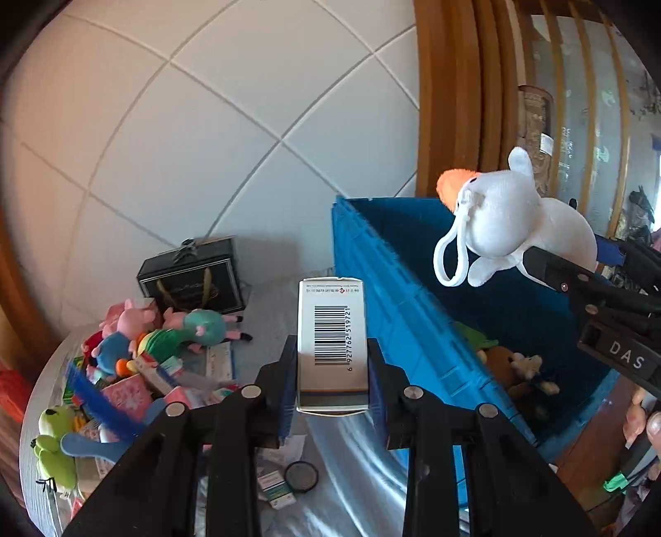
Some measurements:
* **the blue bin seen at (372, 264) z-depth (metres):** 0.326
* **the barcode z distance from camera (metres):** 0.104
